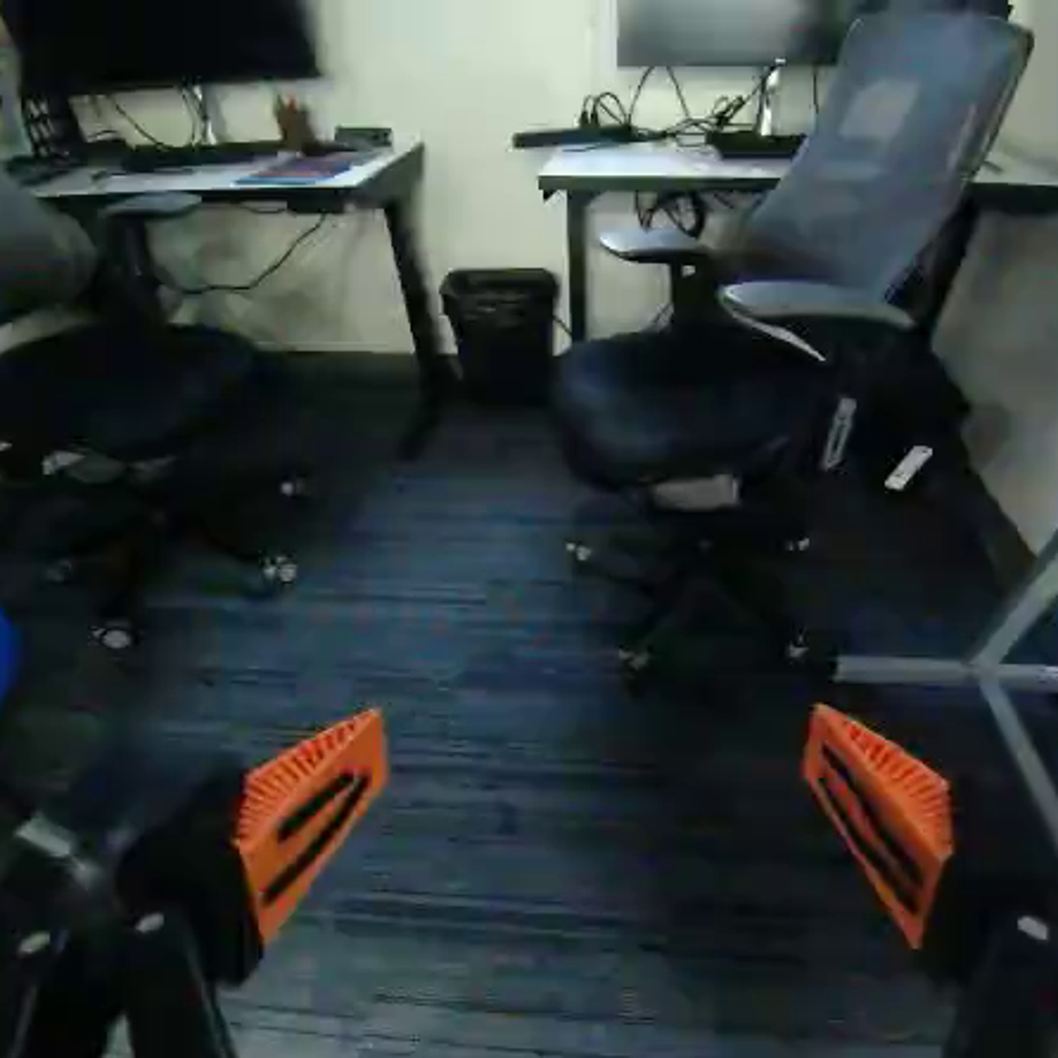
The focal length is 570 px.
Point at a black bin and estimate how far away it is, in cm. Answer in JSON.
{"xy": [504, 330], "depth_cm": 183.7}
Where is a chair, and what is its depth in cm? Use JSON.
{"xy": [88, 392], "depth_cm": 108.8}
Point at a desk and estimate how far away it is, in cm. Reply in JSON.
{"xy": [240, 174], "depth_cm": 140.2}
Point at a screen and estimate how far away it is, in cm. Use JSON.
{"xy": [160, 39], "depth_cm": 140.7}
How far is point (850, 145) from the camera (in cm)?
87.6
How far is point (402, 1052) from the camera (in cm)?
79.3
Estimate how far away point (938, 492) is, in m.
1.66
